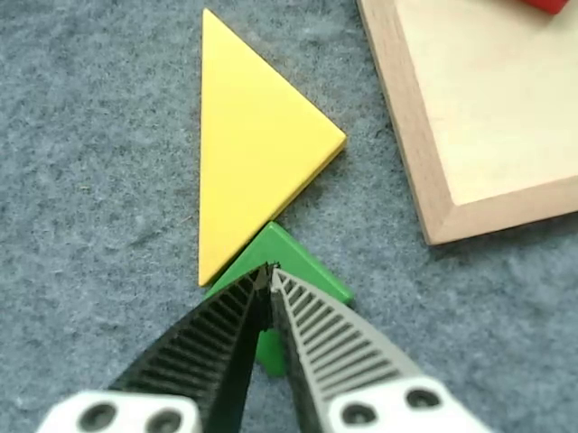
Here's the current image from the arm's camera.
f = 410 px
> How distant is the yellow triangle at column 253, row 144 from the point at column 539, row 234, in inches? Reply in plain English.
The real-world distance between the point at column 539, row 234 and the yellow triangle at column 253, row 144 is approximately 3.8 in.
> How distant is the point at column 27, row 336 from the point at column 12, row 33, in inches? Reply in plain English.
The real-world distance between the point at column 12, row 33 and the point at column 27, row 336 is approximately 4.9 in.
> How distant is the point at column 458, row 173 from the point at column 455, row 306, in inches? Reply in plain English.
The real-world distance between the point at column 455, row 306 and the point at column 458, row 173 is approximately 1.7 in.
